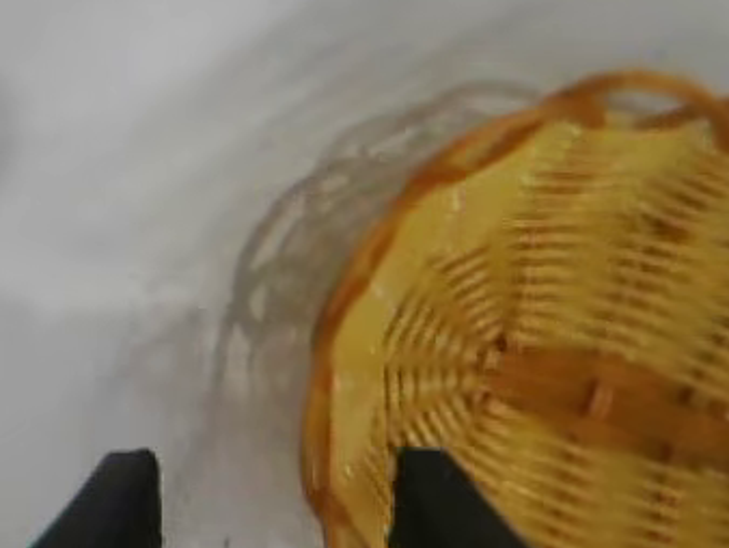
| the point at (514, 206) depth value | 22 centimetres |
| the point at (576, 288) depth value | 22 centimetres |
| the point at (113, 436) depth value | 23 centimetres |
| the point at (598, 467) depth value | 23 centimetres |
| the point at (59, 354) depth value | 23 centimetres |
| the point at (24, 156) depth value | 23 centimetres |
